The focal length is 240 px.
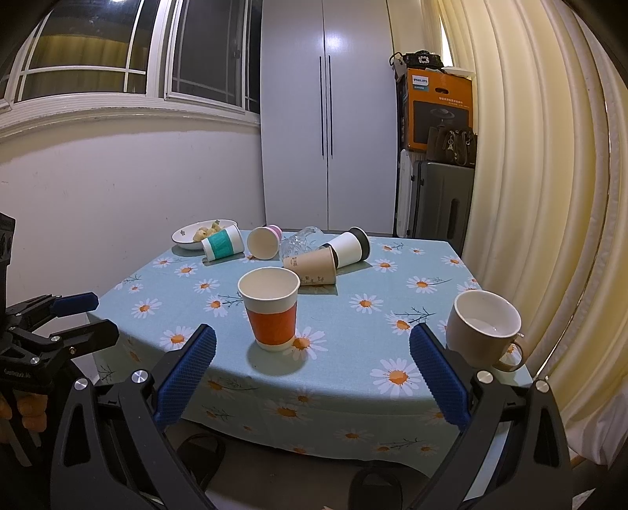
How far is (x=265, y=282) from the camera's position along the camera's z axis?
304 millimetres

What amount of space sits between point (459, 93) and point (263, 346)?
5.289ft

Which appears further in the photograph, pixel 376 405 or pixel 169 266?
pixel 169 266

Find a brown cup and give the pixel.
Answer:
[314,265]

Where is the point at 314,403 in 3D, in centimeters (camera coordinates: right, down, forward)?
(0.4, 16.6, 24.7)

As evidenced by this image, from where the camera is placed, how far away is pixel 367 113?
4.679 ft

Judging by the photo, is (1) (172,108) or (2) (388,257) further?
(1) (172,108)

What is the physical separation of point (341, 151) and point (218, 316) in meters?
1.543

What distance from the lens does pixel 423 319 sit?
0.339 metres

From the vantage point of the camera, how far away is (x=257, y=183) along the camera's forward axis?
1755mm

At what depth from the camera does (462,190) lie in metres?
1.054

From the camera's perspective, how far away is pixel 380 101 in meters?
1.368

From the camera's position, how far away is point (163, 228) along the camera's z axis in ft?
2.934

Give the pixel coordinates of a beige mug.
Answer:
(485, 330)

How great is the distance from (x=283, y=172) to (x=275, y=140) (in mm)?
262

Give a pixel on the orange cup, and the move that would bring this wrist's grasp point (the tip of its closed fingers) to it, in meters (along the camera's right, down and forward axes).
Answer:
(273,312), offset (-0.043, 0.020, 0.131)

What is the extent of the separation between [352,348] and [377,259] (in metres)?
0.283

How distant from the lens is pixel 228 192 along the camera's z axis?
139.6 cm

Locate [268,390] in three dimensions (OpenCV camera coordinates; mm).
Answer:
(-51, 154, 256)

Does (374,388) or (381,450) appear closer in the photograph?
(374,388)
